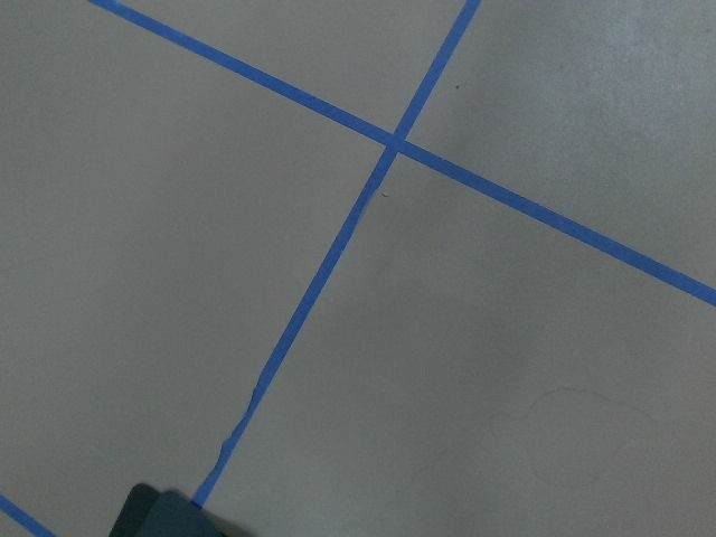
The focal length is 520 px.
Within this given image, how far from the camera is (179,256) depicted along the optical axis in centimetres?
40.3

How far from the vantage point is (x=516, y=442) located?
1.160 feet

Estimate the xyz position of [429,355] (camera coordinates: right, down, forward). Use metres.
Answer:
(0.050, 0.063, 0.367)

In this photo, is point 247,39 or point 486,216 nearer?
point 486,216

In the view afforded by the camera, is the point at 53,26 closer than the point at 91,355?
No

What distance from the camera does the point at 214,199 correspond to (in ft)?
1.319

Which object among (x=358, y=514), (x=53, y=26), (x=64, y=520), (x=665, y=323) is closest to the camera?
(x=665, y=323)

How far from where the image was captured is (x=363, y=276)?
0.379 metres

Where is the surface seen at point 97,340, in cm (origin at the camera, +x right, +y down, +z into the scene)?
(-20.7, 5.9, 40.9)

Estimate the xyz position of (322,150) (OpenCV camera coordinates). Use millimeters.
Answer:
(-27, -88, 391)

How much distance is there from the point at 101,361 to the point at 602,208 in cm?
39.2

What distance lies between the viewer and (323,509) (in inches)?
14.60

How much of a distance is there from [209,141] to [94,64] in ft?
0.414

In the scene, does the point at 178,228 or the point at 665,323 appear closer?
the point at 665,323

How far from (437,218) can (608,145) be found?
0.127 metres

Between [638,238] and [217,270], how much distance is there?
0.303 metres

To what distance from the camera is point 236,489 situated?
1.253 feet

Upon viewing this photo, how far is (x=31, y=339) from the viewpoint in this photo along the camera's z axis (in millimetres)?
419

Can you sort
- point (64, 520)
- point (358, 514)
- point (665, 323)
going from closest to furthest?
point (665, 323) < point (358, 514) < point (64, 520)

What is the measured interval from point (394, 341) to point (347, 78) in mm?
201

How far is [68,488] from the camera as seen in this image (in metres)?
0.404

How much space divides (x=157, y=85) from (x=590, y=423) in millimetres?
413

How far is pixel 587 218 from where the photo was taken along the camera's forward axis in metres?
0.357
